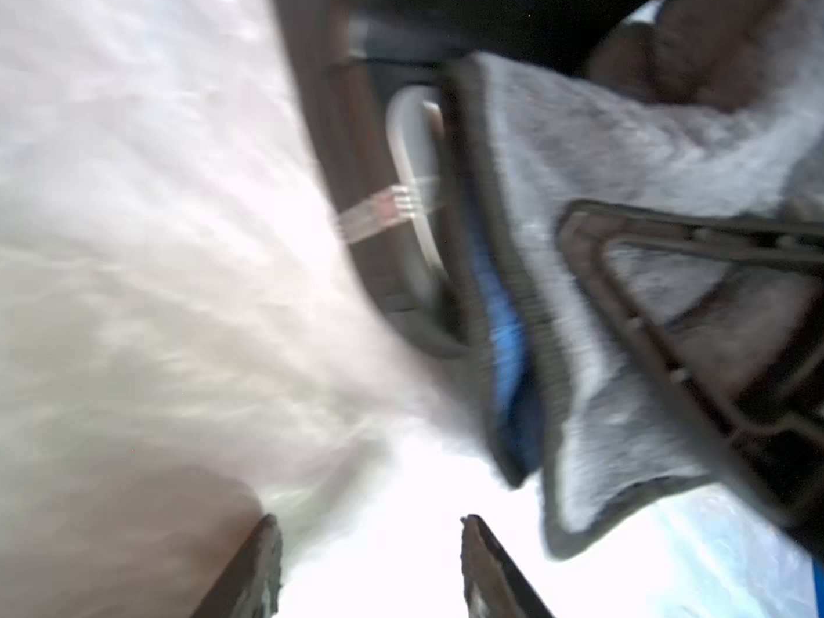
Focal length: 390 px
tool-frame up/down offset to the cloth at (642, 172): 0.07 m up.
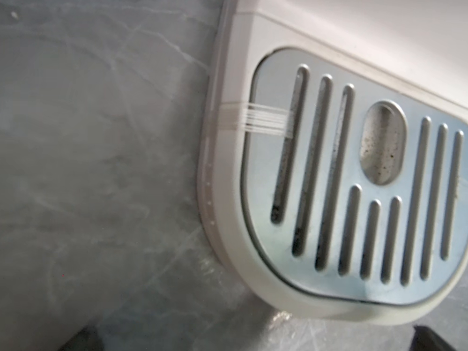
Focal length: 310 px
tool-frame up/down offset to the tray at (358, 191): 0.03 m up.
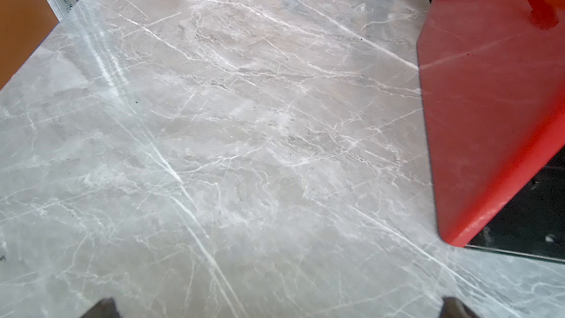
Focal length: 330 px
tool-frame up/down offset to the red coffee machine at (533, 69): 0.05 m up.
